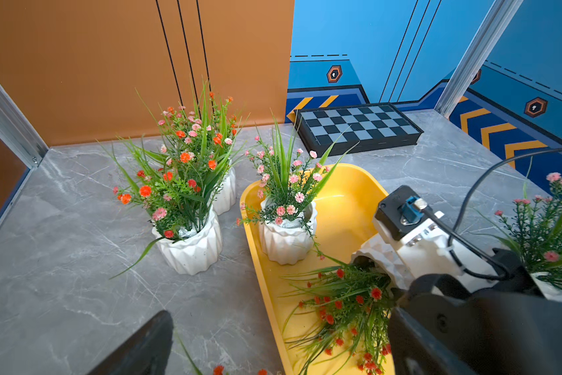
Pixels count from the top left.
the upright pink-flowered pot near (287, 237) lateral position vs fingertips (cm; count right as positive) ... 0.8
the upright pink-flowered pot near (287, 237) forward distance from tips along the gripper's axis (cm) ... 19.5
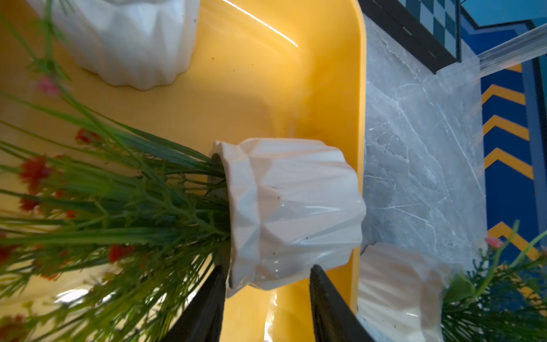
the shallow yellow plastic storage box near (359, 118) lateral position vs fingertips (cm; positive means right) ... 7.3
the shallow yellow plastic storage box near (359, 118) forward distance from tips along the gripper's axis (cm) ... 9.4
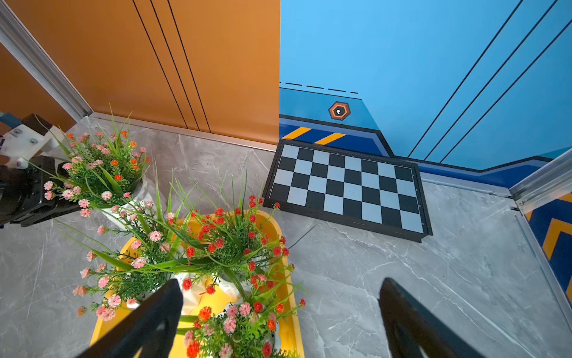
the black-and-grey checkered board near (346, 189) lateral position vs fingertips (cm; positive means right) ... 13.4
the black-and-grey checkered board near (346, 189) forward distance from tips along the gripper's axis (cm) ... 29.3
